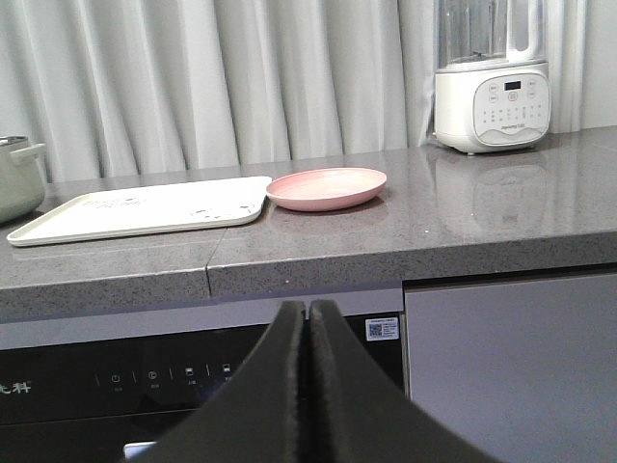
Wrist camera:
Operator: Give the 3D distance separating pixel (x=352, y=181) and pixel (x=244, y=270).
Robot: Around 33.3 cm.
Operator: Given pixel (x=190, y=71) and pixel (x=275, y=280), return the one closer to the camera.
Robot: Pixel (x=275, y=280).
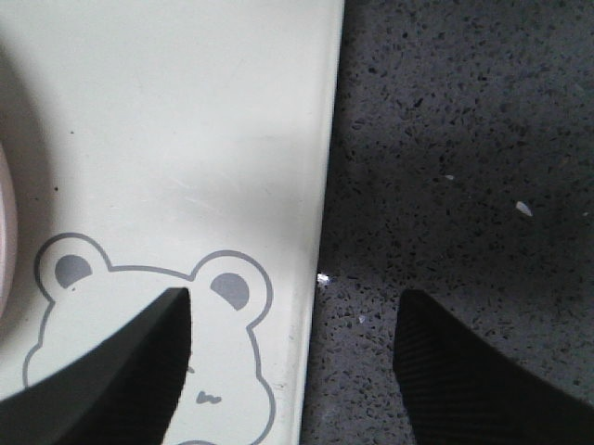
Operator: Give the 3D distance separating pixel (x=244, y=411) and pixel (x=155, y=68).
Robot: Around 14.8 cm.
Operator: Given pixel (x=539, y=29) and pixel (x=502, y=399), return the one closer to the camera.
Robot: Pixel (x=502, y=399).
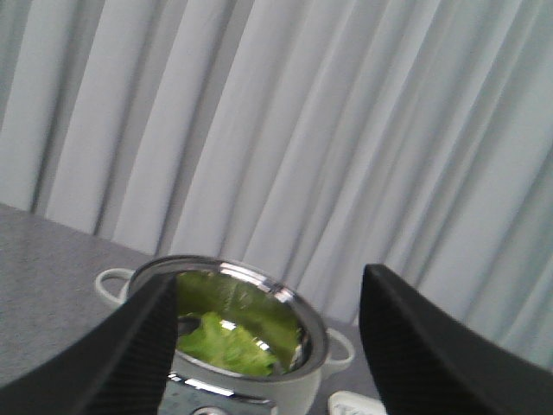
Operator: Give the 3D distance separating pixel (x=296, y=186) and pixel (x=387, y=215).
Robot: Around 18.3 cm.
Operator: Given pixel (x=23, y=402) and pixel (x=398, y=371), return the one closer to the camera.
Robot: Pixel (x=23, y=402).
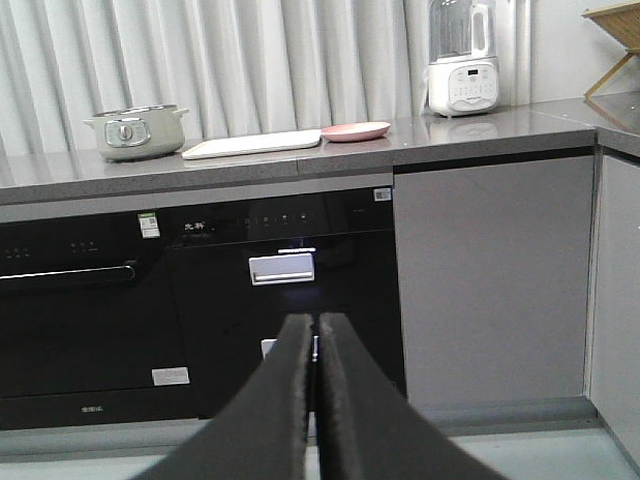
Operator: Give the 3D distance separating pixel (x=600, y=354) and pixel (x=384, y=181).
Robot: Around 68.7 cm.
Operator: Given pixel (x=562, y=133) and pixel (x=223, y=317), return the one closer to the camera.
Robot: Pixel (x=562, y=133).
